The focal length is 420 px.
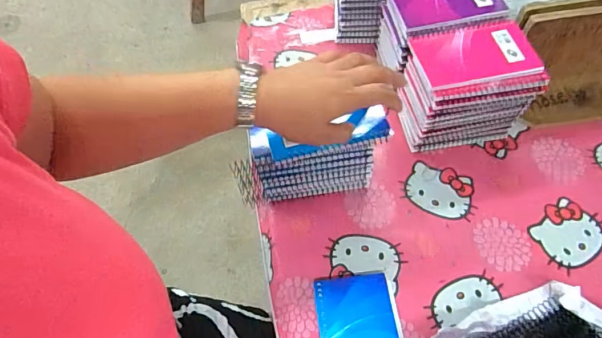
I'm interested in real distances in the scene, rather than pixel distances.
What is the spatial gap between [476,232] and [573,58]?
0.269 meters

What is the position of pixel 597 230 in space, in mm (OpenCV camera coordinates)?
(348, 73, 494)

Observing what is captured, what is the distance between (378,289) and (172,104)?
28.9 cm

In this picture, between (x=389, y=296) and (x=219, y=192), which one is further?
(x=219, y=192)

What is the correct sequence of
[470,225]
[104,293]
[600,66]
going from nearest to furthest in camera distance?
[104,293] < [470,225] < [600,66]

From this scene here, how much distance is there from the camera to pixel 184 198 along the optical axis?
1.352 metres

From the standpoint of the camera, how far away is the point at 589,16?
1.670ft

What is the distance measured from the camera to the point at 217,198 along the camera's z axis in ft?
4.360

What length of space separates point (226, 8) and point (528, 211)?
154.8 cm

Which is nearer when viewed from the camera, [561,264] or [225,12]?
[561,264]

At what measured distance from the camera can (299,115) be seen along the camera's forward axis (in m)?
0.390

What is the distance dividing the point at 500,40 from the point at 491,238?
0.761ft

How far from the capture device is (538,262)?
47.8cm

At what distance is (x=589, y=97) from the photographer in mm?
588

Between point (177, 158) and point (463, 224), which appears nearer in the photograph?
point (463, 224)

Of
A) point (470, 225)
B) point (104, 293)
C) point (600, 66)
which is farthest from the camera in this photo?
point (600, 66)

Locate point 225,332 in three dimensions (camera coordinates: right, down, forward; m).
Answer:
(-0.091, 0.197, 0.498)

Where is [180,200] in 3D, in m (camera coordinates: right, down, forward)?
(-0.387, 0.104, 1.352)

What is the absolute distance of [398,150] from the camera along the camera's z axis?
561mm

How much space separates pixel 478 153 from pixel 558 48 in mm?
158

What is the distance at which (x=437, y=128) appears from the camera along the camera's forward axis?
0.528 metres

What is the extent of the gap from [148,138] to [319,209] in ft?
0.731

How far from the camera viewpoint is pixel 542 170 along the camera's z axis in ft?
1.762
